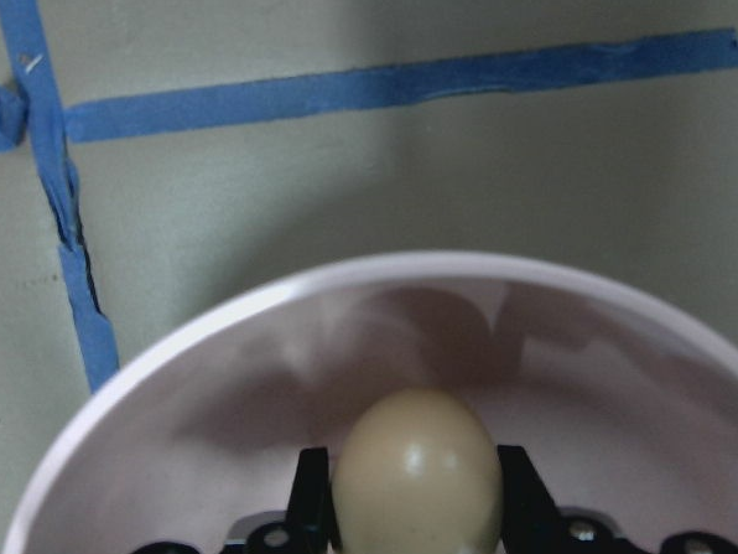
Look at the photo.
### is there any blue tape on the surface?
yes, there are strips of blue tape on it.

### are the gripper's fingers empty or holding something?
they're holding a smooth, rounded tan object.

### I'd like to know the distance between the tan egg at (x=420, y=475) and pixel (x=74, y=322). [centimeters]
10 centimeters

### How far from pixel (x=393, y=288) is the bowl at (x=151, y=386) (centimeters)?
6 centimeters

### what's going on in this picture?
a black gripper is holding a tan, egg-shaped object over a pale pinkish-white bowl, on a grey surface marked with blue tape.

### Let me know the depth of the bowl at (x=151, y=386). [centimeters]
13 centimeters

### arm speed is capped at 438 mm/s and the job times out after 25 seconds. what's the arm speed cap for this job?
the arm speed is capped at 438 mm/s.

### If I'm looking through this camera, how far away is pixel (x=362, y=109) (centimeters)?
14 centimeters

